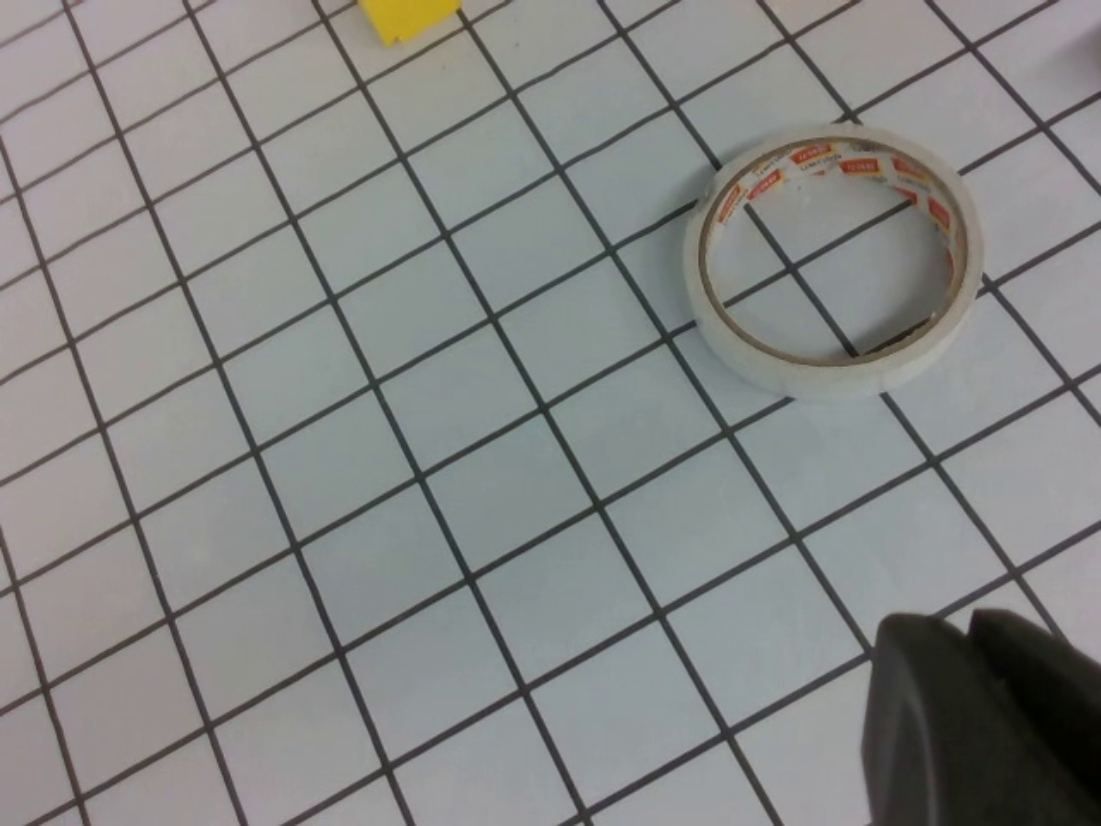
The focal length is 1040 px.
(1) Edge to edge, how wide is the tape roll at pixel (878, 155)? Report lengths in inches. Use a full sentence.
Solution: The breadth of the tape roll at pixel (878, 155) is about 3.6 in.
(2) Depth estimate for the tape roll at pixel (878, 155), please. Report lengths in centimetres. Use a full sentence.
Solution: From where the picture was taken, the tape roll at pixel (878, 155) is about 34.3 cm away.
